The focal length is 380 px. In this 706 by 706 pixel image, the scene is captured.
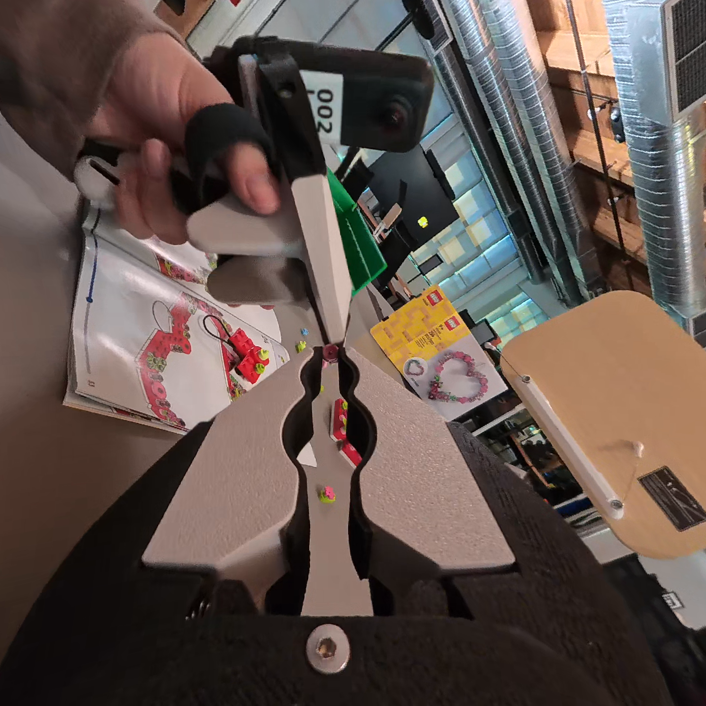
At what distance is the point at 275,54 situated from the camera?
0.564 ft

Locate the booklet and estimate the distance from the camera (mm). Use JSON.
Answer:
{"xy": [152, 338], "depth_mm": 208}

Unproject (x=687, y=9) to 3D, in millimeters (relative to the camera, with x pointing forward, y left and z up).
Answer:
(2261, -1723, 1759)

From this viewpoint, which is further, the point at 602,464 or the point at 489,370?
the point at 489,370

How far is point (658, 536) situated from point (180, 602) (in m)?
0.60

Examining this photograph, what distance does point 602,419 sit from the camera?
1.775 feet

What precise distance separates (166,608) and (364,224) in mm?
632

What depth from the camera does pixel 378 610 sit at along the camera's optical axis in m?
0.23

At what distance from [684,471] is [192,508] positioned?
2.048 ft

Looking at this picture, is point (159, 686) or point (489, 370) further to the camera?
point (489, 370)

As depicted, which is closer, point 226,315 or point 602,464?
point 226,315

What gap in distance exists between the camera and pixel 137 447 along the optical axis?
16.0 centimetres

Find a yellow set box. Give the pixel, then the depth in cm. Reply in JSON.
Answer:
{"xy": [433, 348], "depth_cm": 68.5}

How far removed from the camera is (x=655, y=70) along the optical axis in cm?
247.1

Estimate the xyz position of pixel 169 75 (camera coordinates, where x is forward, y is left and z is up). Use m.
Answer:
(0.175, 0.082, 0.121)

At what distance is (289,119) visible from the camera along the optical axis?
0.510 feet

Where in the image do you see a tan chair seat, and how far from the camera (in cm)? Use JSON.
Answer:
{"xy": [664, 422], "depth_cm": 52.3}

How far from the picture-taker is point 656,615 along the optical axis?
6.951 ft

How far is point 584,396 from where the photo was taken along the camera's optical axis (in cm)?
56.0
